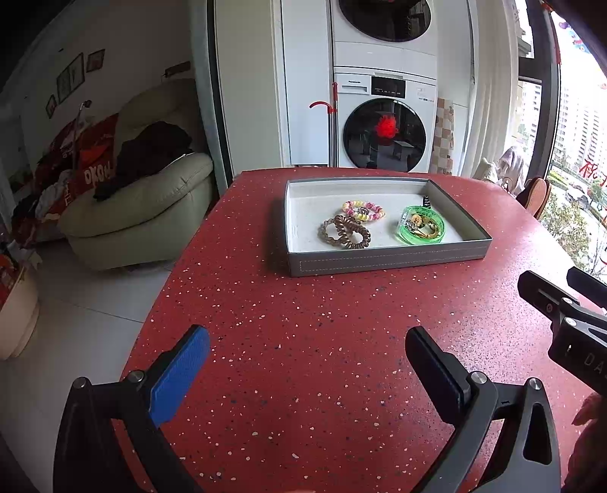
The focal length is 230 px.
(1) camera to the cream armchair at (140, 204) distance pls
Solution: 795 mm.
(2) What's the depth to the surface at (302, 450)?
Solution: 134 mm.
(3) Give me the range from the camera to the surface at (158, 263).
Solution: 1145 mm.
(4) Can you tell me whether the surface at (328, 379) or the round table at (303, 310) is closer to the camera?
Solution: The surface at (328, 379).
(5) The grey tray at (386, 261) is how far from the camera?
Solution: 268 mm.
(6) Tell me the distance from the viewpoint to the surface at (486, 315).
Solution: 210 mm.
